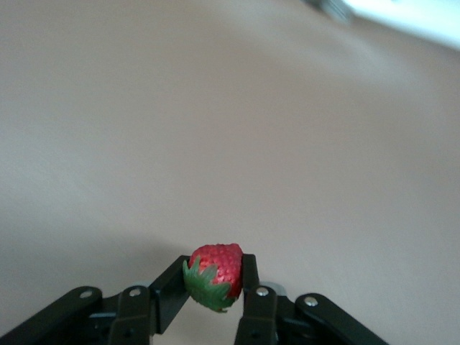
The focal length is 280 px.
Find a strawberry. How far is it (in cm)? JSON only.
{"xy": [213, 269], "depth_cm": 13.1}
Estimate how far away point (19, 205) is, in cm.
22.5
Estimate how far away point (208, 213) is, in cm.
24.1
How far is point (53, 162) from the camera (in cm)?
23.9
